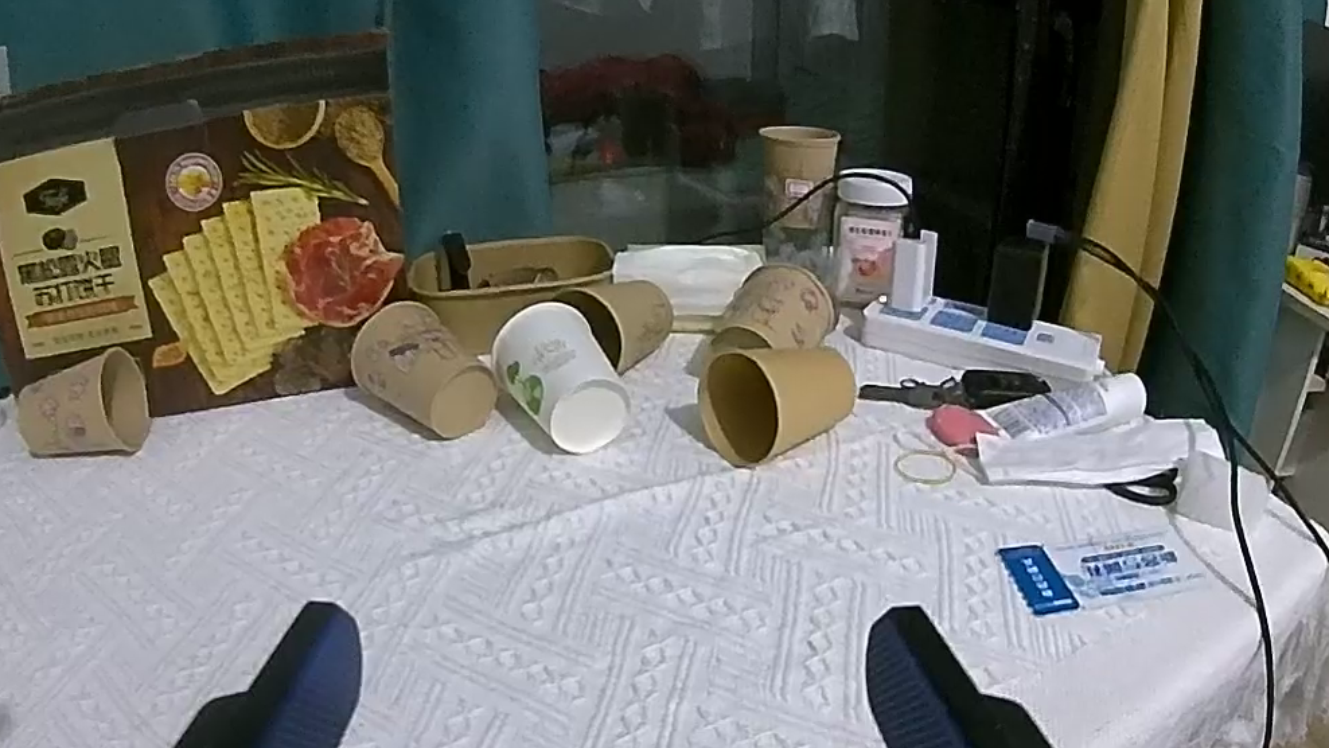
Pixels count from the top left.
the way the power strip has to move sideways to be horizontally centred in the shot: left.
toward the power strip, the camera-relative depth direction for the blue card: farther
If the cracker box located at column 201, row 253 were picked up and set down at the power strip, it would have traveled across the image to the right.
